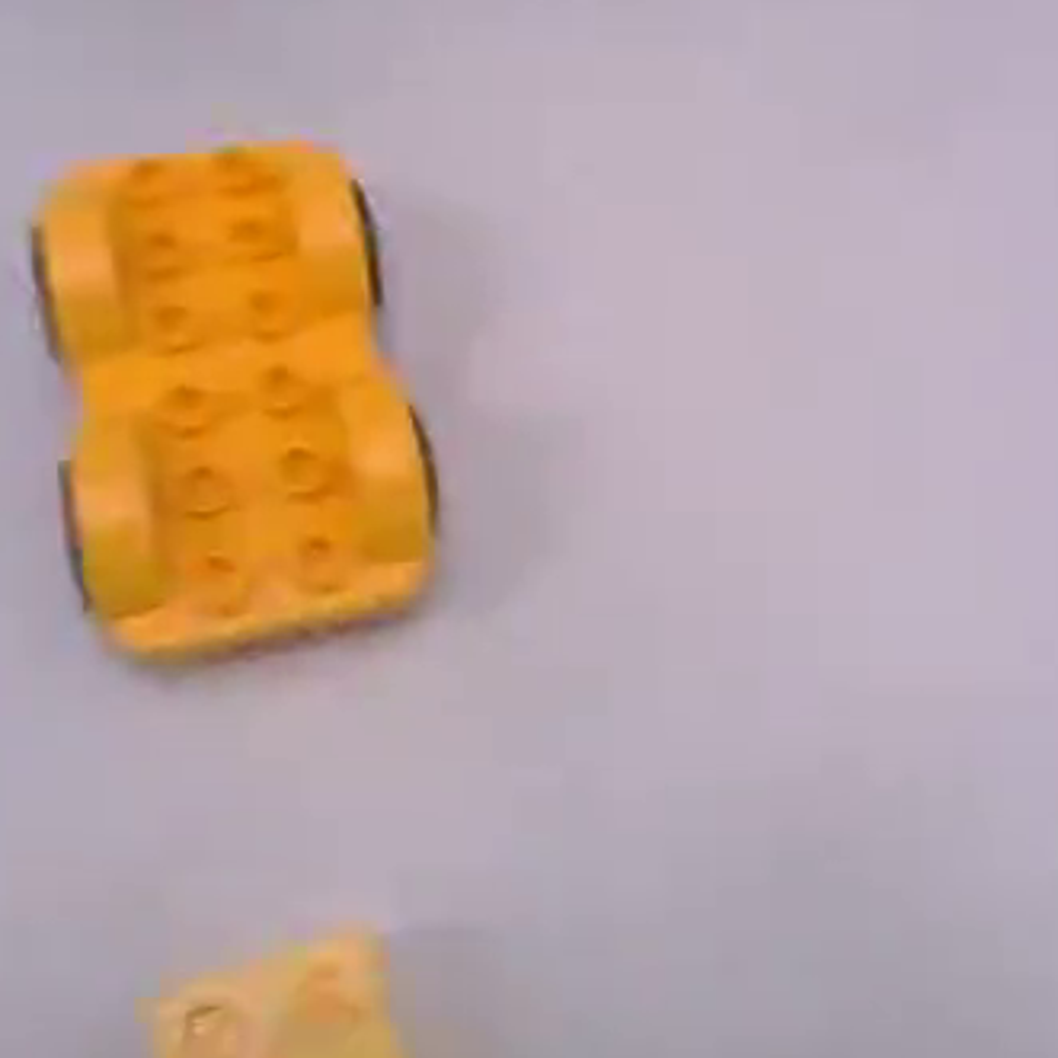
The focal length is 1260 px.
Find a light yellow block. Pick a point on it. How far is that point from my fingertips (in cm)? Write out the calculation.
Where the fingertips would meet: at (505, 832), depth ≈ 9.5 cm
Light yellow block: at (286, 1040), depth ≈ 16.9 cm
Ahead = object depth - fingertip depth = 16.9 - 9.5 = 7.4 cm
Right of the fingertips ≈ -2.9 cm
Down from the fingertips ≈ 5.6 cm
Total distance = √(ahead² + right² + down²) = √(7.4² + (-2.9)² + 5.6²) = 9.7 cm
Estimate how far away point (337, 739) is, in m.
0.21
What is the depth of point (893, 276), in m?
0.27
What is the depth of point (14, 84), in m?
0.27
